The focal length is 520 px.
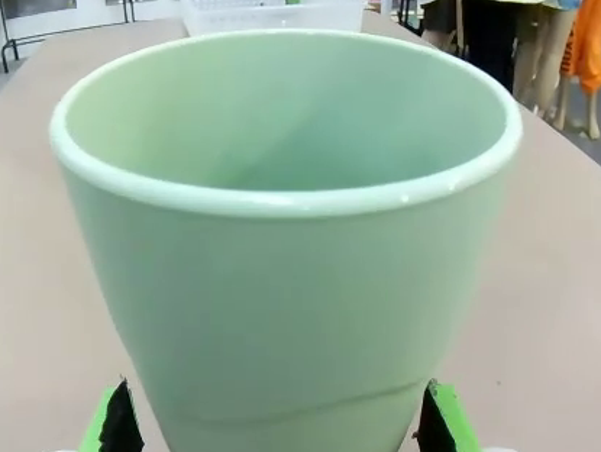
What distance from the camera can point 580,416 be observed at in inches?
8.46

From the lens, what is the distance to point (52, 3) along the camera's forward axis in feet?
10.929

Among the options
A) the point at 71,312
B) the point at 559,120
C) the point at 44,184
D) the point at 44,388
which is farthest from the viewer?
the point at 559,120

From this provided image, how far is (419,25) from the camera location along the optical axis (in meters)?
2.536

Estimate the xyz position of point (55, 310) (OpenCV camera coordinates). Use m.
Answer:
(-0.135, 0.047, 0.267)

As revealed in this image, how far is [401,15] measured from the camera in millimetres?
2607

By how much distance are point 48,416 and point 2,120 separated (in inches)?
15.63

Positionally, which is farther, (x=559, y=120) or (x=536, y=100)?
(x=559, y=120)

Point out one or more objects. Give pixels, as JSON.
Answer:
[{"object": "cup", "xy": [284, 261]}]

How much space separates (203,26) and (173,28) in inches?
10.65

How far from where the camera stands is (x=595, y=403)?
0.725 feet

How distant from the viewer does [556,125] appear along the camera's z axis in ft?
8.141

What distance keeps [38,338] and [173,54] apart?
20.5 centimetres

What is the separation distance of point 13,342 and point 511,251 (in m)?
0.301

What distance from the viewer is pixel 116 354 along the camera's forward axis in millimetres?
244

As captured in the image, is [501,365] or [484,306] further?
[484,306]

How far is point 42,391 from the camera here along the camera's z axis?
22.0 centimetres

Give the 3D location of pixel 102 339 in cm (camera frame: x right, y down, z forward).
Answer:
(-10.1, 5.8, 25.2)
